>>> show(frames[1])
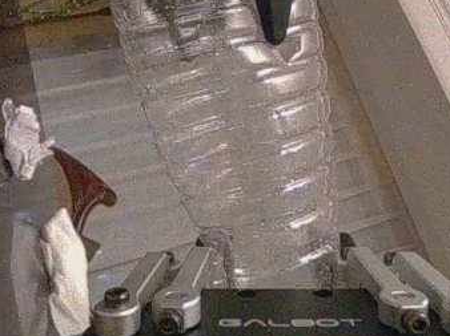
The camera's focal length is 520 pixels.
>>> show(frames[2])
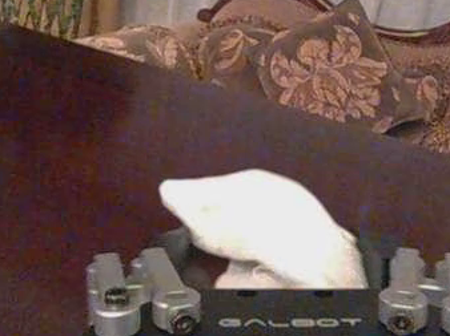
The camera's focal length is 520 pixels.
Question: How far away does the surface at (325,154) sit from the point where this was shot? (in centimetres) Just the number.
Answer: 33

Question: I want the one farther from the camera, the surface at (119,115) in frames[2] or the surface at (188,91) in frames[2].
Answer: surface at (188,91) in frames[2]

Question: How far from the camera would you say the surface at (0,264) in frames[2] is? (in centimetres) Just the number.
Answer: 20

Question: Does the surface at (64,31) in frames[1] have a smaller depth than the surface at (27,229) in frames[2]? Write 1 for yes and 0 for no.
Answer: 0

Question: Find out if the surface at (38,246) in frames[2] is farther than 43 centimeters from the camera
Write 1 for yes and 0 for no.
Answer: 0

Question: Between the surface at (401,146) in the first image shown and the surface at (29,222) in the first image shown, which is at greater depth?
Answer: surface at (401,146) in the first image shown

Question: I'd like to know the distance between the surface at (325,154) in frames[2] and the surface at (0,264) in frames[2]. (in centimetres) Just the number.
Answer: 20

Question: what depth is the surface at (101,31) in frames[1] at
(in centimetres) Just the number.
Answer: 298

